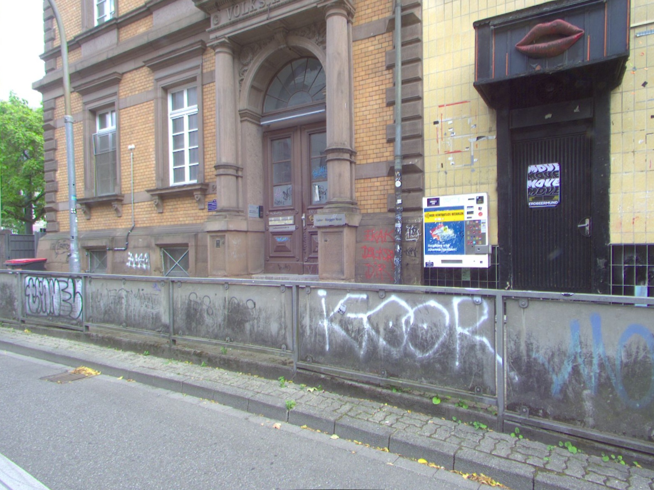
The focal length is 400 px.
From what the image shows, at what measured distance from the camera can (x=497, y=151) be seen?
19.5 ft

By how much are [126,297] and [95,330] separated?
121cm

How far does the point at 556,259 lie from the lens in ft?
18.8

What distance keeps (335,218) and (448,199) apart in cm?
185

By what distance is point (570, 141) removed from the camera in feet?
18.5

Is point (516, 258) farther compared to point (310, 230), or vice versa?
point (310, 230)

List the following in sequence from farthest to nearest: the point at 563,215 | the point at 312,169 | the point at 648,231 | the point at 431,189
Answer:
the point at 312,169, the point at 431,189, the point at 563,215, the point at 648,231

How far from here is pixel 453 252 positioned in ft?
19.1

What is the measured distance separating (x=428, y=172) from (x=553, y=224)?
78.0 inches

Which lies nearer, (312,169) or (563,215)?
(563,215)

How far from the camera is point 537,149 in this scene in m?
5.85

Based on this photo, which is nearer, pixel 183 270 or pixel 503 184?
pixel 503 184

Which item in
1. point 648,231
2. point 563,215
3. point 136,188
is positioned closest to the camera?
point 648,231

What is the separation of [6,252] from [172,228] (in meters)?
7.96

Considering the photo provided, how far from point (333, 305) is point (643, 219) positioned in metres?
4.27

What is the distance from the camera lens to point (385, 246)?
6.65 meters

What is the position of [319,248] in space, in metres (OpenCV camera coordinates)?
(-0.14, 0.05, 6.99)

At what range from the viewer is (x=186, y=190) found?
920 centimetres

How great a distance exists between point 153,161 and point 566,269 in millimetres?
9031

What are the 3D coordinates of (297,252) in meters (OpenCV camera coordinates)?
(-0.61, 0.16, 8.40)

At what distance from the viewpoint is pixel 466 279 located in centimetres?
610

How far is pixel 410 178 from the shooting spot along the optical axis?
21.6ft

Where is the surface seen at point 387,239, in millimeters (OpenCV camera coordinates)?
(1007, -83, 6641)
